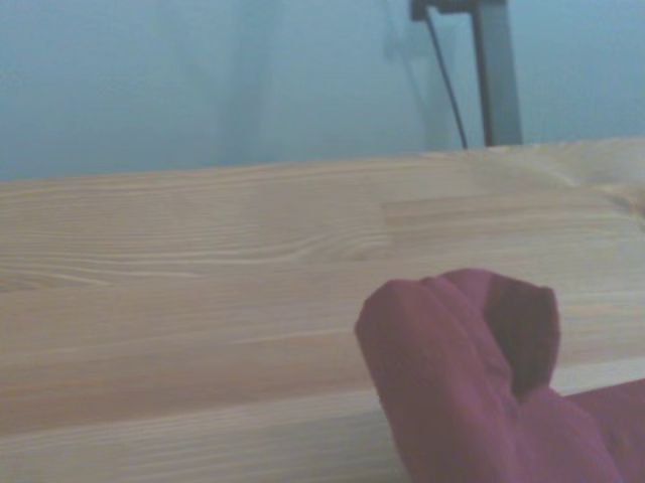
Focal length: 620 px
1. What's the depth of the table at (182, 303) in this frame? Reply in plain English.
Depth: 356 millimetres.
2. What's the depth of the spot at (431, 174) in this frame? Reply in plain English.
Depth: 424 millimetres.
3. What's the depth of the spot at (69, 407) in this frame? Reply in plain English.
Depth: 315 millimetres.
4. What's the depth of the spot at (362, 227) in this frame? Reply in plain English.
Depth: 394 millimetres.
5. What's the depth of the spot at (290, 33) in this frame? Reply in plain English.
Depth: 716 millimetres.
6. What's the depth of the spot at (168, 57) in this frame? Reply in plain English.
Depth: 722 millimetres.
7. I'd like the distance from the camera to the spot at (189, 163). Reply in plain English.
834 millimetres from the camera.
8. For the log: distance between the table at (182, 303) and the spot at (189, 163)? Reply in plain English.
About 508 millimetres.
